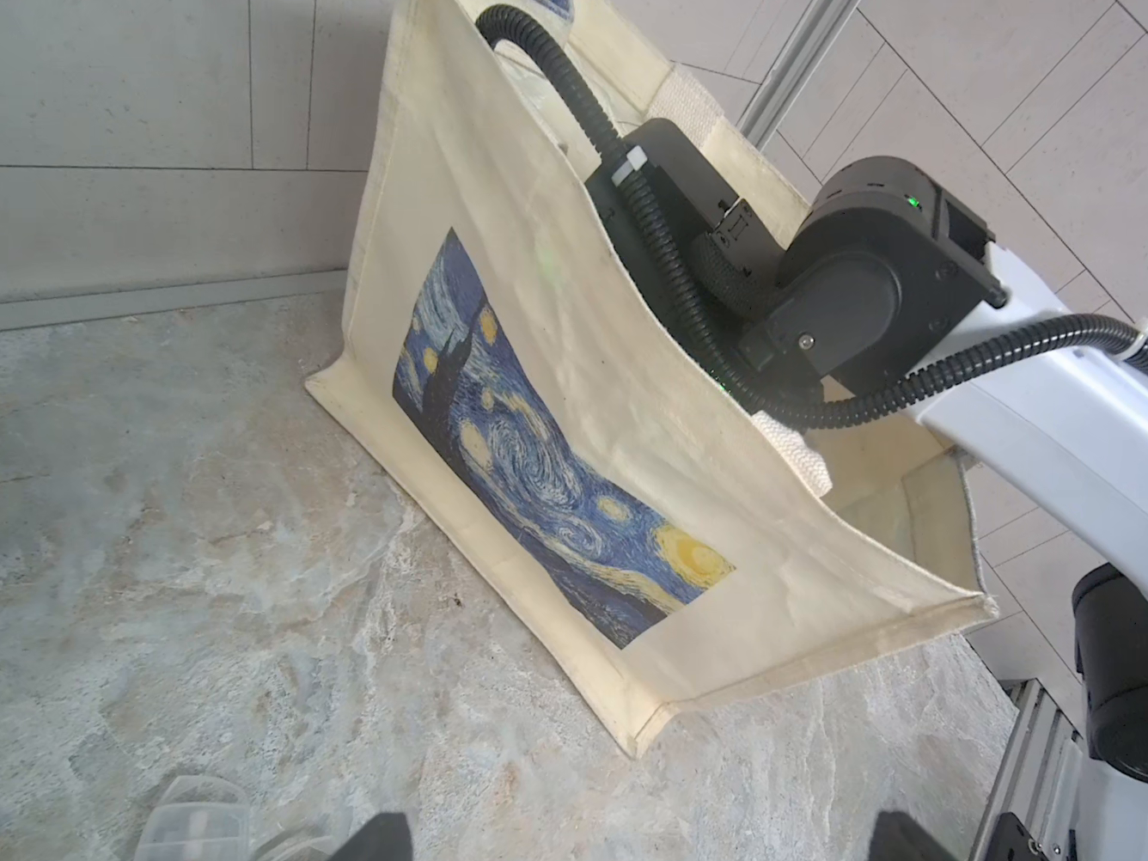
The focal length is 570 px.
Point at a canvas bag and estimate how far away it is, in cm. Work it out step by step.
Position in the image: (602, 482)
Opposite edges: (381, 95), (873, 657)
Size in the image = √((873 − 381)² + (657 − 95)²) = 747 px
Real size ≈ 34.3 cm
Depth = focal length × real size / size in the image = 570 × 34.3 / 747 = 26.2 cm
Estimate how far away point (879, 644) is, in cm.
26.5
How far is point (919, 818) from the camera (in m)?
0.522
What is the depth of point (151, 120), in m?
0.350
